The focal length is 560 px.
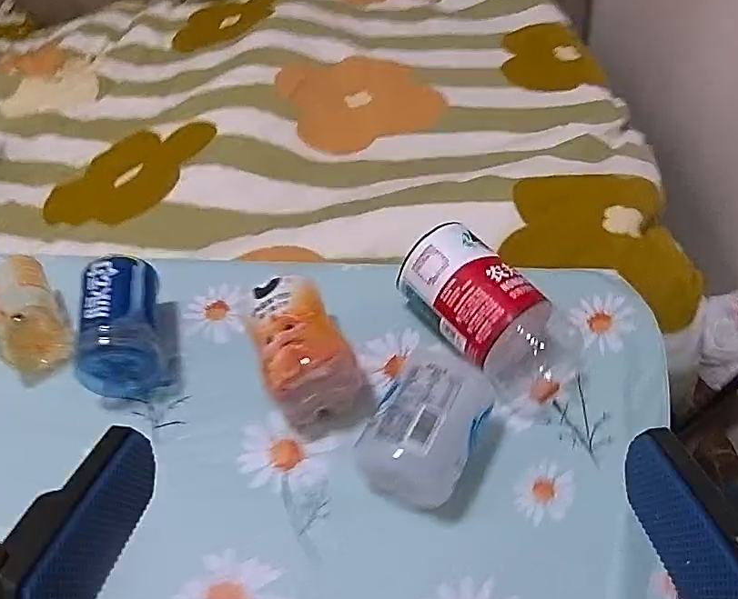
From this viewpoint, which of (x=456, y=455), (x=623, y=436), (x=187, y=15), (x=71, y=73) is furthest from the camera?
(x=187, y=15)

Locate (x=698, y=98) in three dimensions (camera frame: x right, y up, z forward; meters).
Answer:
(0.576, 0.347, 0.810)

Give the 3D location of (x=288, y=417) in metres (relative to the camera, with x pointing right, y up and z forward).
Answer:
(-0.054, -0.079, 0.364)

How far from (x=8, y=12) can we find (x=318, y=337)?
5.956ft

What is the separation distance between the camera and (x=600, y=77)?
0.901m

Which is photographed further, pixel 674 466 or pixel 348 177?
pixel 348 177

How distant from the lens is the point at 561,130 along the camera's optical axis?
0.785 metres

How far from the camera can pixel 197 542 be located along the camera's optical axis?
1.016ft

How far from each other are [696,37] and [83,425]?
1.045m

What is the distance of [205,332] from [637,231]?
1.424 ft

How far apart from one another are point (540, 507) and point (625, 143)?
647 millimetres

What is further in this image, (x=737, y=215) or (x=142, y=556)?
(x=737, y=215)

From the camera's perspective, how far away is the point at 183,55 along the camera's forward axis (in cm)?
107.9

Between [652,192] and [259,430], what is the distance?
528 mm

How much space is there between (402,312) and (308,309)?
0.287 feet

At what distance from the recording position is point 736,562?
0.214ft

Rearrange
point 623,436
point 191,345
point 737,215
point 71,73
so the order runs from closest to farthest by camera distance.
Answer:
point 623,436
point 191,345
point 737,215
point 71,73

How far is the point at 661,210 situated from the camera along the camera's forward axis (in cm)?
60.4

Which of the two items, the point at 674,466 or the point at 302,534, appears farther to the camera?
the point at 302,534

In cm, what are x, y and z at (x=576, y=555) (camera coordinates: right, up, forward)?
(12.2, -15.4, 29.2)

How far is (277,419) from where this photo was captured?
1.190ft

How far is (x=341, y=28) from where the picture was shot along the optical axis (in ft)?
3.481

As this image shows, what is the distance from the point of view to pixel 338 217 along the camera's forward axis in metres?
0.646
